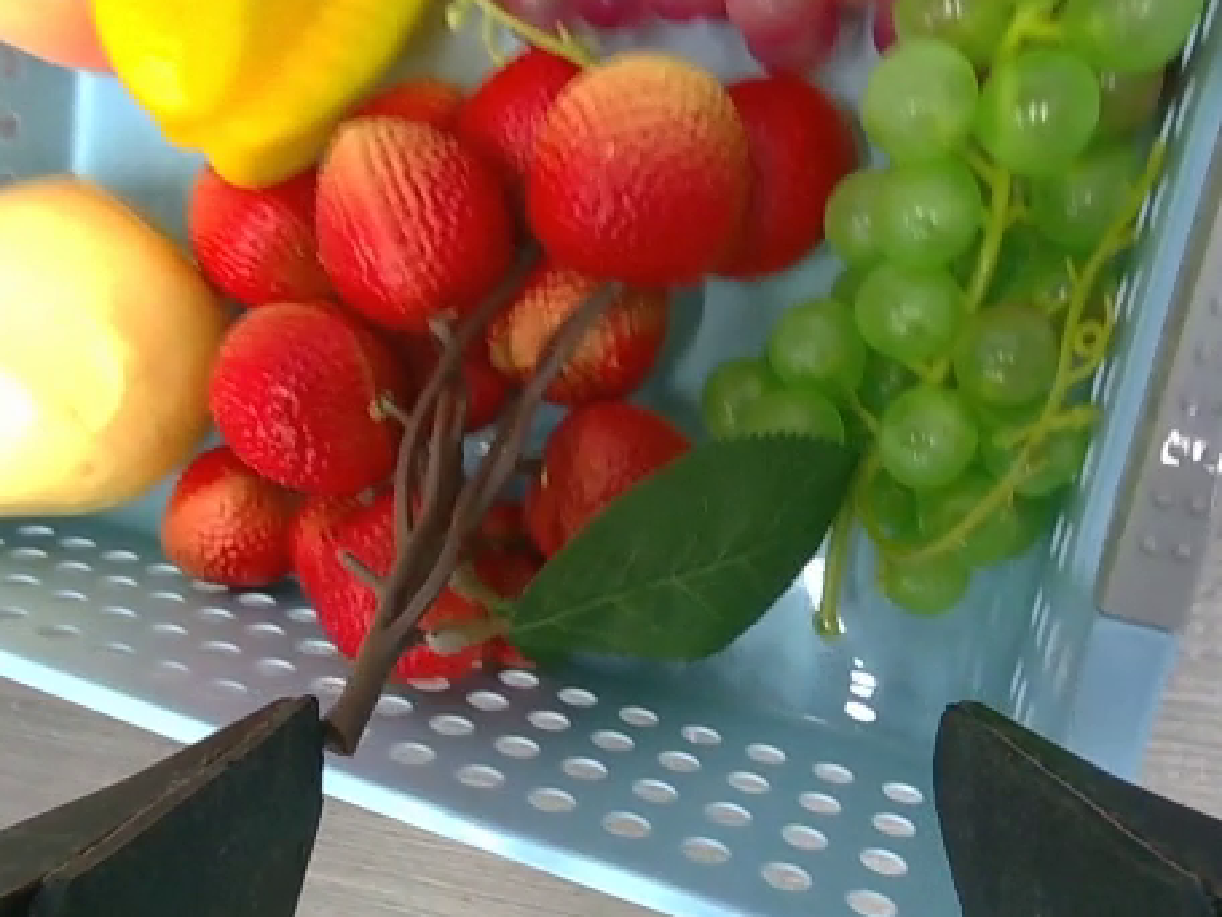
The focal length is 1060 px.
Prompt: Judging from the image, how far is the red strawberry at (x=639, y=167) from the pale yellow fruit at (x=44, y=333)? Answer in metres. Round it.
Response: Approximately 0.13 meters

Prompt: Would the red strawberry at (x=639, y=167) make it through a 0.02 meters-wide passage? Answer yes or no.
Response: No

Prompt: How far from the camera would you say the red strawberry at (x=639, y=167) is? Answer in metres. Round it.
Response: Approximately 0.17 meters

